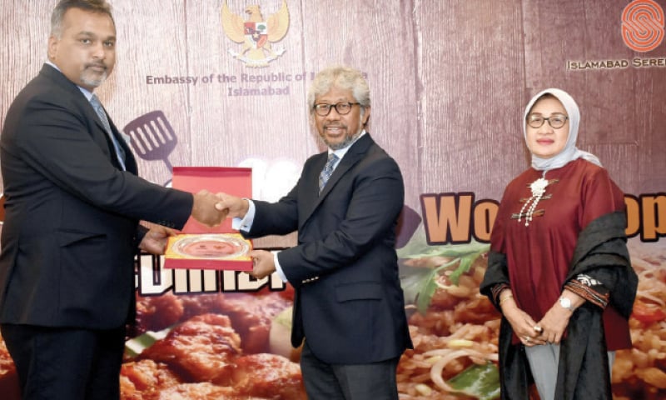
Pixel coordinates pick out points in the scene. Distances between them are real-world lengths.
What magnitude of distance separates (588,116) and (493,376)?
1457 millimetres

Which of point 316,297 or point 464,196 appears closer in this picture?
point 316,297

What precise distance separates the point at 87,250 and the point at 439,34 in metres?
2.11

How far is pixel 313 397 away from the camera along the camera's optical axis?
2496mm

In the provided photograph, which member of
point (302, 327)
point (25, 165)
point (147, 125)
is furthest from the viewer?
point (147, 125)

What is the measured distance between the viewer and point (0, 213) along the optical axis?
3.17m

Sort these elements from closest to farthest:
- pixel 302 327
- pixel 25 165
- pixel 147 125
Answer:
pixel 25 165 < pixel 302 327 < pixel 147 125

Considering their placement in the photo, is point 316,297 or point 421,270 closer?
point 316,297

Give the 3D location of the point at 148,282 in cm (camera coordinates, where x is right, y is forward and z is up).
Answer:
(-93, 326, -42)

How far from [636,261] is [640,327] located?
353 mm

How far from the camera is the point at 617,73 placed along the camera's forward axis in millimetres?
3414

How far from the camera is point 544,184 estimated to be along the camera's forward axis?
2.44m

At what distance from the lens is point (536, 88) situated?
11.1 ft

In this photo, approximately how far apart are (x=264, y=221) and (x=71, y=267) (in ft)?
2.87

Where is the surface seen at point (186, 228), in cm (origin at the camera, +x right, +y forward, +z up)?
(-58, 256, -11)

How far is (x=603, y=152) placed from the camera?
134 inches

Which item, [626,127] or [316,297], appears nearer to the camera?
[316,297]

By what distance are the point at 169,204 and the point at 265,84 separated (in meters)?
1.16

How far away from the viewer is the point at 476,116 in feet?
11.0

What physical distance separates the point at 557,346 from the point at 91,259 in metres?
1.65

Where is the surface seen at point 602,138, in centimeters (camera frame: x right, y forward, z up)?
(142, 341, 32)

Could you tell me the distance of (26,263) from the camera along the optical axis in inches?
81.0

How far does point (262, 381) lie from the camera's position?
328 cm
